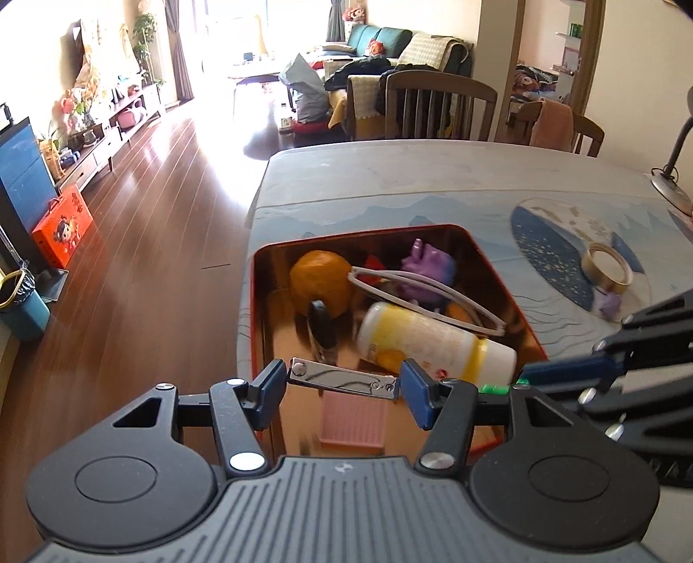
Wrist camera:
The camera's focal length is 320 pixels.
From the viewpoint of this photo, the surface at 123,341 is 110 centimeters away.
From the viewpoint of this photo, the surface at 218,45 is 319 centimeters away.
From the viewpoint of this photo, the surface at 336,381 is 15 centimeters away.
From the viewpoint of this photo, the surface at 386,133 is 114 centimeters away.
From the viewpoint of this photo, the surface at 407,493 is 5 centimeters away.
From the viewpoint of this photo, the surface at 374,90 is 162 centimeters away.
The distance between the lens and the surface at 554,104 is 83 centimeters.
